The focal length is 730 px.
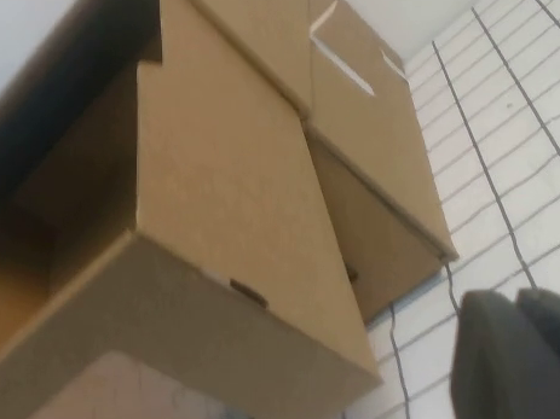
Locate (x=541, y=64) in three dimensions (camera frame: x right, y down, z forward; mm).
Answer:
(186, -104, 540)

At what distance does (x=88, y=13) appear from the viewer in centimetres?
42.2

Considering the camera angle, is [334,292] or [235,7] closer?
[334,292]

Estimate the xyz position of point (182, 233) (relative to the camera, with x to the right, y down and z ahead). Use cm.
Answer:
(-3.3, 0.8, 24.3)

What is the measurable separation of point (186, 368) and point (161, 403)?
0.022 metres

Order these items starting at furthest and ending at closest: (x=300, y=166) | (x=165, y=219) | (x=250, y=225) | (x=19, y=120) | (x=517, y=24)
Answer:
1. (x=517, y=24)
2. (x=19, y=120)
3. (x=300, y=166)
4. (x=250, y=225)
5. (x=165, y=219)

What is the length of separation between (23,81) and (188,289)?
0.779 feet

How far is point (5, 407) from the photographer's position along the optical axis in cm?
26.7

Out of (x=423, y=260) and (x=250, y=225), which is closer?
(x=250, y=225)

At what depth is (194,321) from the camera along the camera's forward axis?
25.3cm

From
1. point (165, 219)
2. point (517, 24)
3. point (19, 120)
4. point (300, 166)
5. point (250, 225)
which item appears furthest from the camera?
point (517, 24)

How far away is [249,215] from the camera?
293mm

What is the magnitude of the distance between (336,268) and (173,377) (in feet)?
0.317

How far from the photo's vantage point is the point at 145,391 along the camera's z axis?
274mm

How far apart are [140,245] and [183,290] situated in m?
0.025

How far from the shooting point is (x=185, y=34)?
0.359 meters

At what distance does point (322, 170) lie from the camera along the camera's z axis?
1.429 feet

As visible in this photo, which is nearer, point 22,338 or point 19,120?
point 22,338

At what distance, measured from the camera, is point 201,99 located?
0.323 metres

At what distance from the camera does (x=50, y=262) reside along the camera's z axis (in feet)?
1.738

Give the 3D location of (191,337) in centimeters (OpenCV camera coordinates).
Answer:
(-3.1, 4.6, 25.8)

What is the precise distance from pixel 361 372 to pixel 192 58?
16.5cm

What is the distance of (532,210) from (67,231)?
32.5 cm
